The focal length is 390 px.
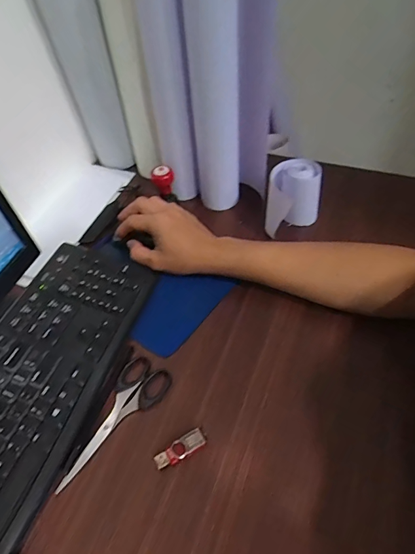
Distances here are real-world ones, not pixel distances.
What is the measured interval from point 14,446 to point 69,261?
0.781 feet

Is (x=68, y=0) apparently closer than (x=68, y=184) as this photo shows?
Yes

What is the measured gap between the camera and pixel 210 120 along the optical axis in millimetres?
535

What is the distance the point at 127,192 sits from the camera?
647 millimetres

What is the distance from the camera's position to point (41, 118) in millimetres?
642

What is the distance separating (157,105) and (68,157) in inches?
8.88

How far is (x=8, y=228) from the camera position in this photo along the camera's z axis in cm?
43.3

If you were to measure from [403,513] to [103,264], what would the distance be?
0.513 meters

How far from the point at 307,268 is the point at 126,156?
15.67 inches

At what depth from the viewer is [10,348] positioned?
1.484ft

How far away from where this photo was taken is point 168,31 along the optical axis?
17.96 inches

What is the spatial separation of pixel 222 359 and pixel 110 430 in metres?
0.141

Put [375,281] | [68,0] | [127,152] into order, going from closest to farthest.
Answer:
[375,281], [68,0], [127,152]

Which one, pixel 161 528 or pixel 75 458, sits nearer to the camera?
pixel 161 528

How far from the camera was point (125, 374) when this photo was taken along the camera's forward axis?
44.7 cm

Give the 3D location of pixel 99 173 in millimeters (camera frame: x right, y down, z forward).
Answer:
(-196, -187, 708)

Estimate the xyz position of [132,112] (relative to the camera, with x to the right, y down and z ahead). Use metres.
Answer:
(-0.118, -0.257, 0.613)

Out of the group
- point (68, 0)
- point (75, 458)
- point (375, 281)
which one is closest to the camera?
point (75, 458)

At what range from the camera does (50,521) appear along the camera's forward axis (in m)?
0.360

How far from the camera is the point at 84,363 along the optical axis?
0.444 metres

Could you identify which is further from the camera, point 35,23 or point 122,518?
point 35,23

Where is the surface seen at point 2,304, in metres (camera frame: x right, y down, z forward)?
(-0.283, 0.038, 0.539)

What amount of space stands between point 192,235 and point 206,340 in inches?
5.43
